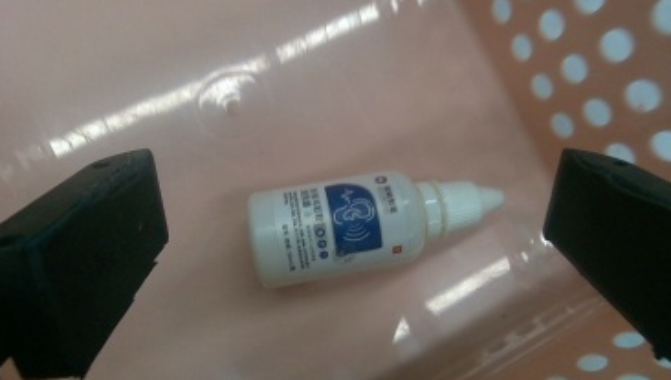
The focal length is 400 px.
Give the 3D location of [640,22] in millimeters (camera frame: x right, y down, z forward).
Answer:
(75, -41, 97)

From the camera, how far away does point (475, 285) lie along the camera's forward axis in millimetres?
150

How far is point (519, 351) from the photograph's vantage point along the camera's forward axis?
0.487ft

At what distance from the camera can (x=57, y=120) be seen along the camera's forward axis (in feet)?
0.46

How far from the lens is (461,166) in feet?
0.50

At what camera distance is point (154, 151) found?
142 millimetres

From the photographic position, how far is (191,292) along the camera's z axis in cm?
14.0

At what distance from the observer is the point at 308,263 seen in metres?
0.12

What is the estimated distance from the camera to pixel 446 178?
0.15 m

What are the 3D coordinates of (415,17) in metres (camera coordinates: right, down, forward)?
(0.031, -0.067, 0.154)

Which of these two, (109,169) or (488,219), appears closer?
(109,169)

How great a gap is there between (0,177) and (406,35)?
0.15 metres

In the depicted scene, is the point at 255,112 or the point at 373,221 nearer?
the point at 373,221

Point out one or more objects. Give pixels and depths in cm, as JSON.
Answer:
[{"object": "small white dropper bottle", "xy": [351, 223], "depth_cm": 11.7}]

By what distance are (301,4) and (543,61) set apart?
8.8cm

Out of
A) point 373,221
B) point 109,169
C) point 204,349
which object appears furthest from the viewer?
point 204,349

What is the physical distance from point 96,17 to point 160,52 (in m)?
0.03

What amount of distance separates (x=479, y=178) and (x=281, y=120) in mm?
78
